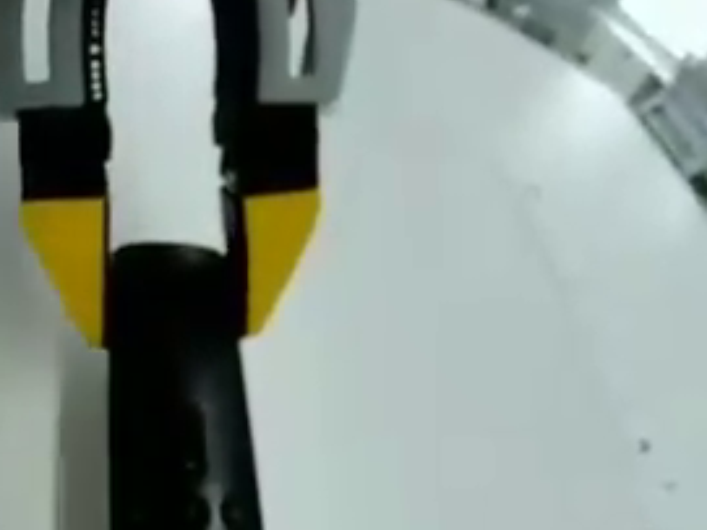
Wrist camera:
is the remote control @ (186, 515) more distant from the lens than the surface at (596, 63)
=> No.
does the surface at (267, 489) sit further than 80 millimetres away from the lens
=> Yes.
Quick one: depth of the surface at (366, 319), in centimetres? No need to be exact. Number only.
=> 25
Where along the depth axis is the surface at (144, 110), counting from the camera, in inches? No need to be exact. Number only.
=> 11
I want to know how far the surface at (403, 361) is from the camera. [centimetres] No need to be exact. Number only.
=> 24
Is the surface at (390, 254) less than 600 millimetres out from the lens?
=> Yes.
